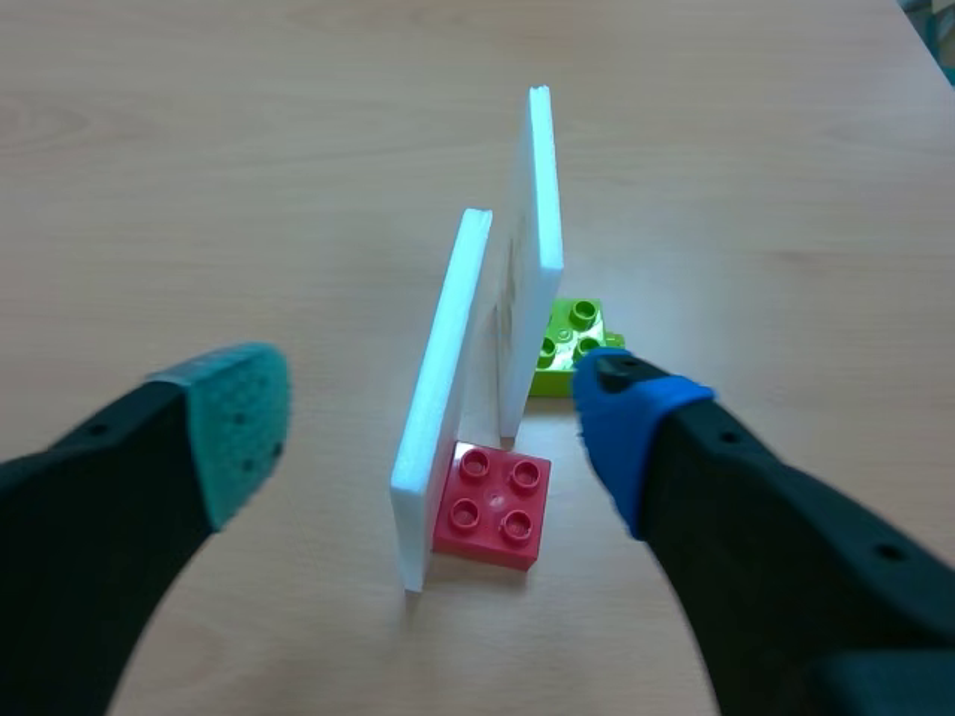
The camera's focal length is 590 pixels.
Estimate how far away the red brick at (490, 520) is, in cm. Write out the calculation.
Actual size ≈ 3.6 cm
Edge pixels: (481, 561), (506, 450)
Apparent size = √((506 - 481)² + (561 - 450)²) = 114 px
Depth = focal length · actual size / apparent size = 590 · 3.6 / 114 = 18.6 cm
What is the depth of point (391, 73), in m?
0.327
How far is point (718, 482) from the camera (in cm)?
8.8
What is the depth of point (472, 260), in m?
0.157
